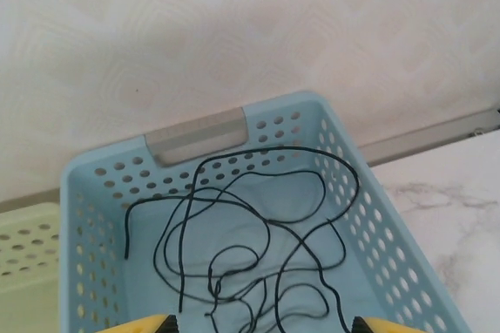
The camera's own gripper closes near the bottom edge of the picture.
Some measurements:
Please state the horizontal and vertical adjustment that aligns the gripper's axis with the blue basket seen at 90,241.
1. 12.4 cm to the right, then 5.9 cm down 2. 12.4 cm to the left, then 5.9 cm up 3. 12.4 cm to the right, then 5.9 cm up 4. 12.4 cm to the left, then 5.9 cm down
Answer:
4. 12.4 cm to the left, then 5.9 cm down
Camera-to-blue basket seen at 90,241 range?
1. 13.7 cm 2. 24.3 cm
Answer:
2. 24.3 cm
